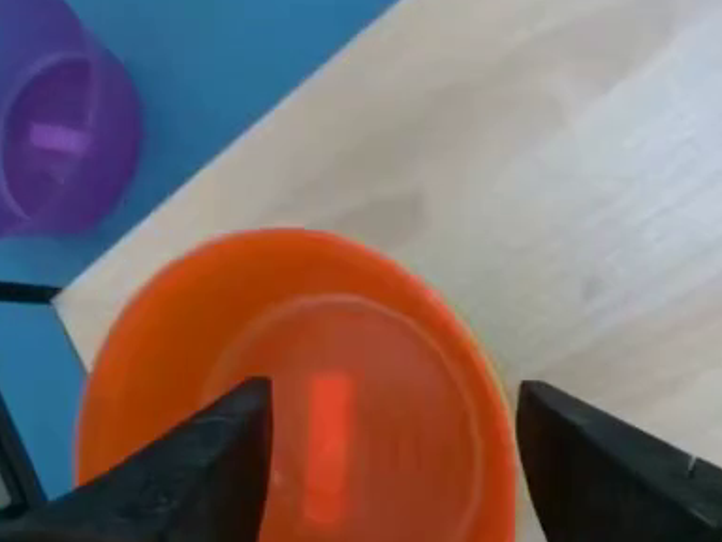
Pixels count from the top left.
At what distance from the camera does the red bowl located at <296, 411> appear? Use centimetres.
~18.7 centimetres
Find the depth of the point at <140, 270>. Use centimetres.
~24.5 centimetres
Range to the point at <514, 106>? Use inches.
~8.2 inches
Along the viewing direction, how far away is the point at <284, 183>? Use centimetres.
~23.2 centimetres
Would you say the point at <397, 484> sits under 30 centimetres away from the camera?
yes
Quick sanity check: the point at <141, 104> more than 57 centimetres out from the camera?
no
